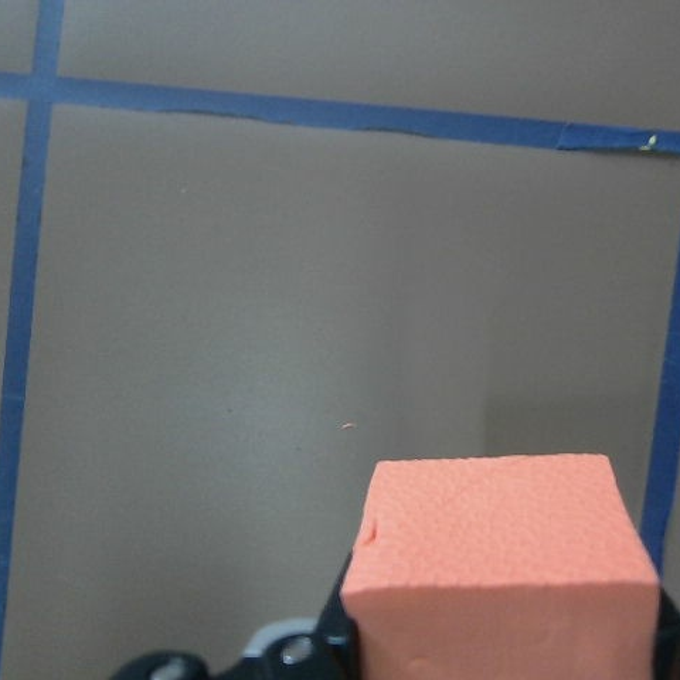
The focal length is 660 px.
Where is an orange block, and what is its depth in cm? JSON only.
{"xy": [499, 567], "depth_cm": 11.8}
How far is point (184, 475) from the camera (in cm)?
24.4
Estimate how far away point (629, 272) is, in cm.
22.8
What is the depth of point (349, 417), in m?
0.238
